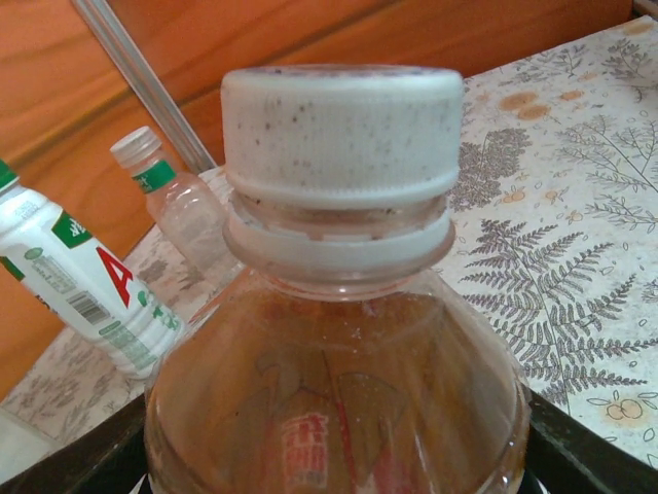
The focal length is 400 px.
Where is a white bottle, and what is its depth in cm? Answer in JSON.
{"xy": [72, 279], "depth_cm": 28.8}
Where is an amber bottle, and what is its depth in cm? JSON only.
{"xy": [339, 402], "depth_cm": 6.1}
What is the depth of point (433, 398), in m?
0.063
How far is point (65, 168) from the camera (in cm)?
58.9
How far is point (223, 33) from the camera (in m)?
0.636
